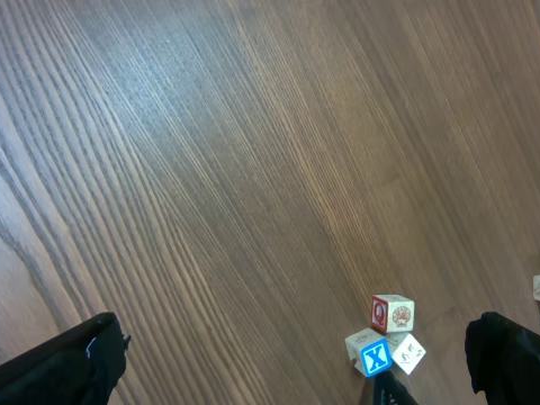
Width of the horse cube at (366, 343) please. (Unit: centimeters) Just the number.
4.0
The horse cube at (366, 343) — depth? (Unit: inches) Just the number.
13.5
